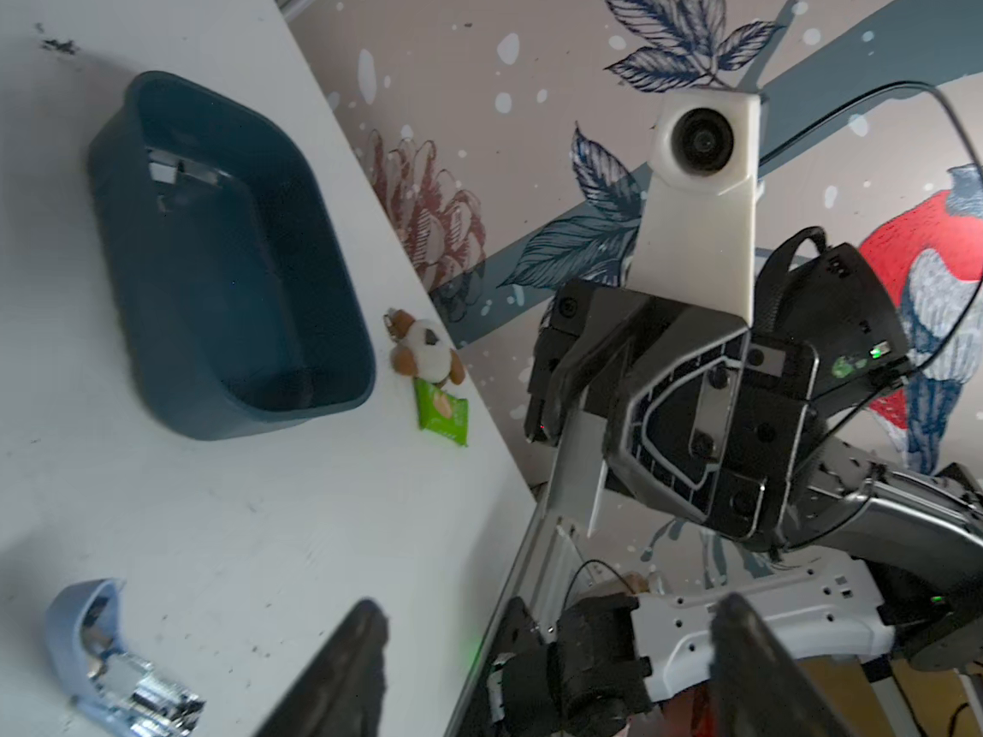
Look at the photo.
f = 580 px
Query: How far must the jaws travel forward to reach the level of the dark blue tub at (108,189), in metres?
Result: Along the tool axis, the dark blue tub at (108,189) sits beyond the tool tip by 0.297m.
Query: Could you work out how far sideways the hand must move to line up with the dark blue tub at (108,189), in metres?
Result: Measured left/right from the fingertips, the dark blue tub at (108,189) sits 0.275m left.
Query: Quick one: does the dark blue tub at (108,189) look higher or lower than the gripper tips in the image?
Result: The dark blue tub at (108,189) is higher in the image.
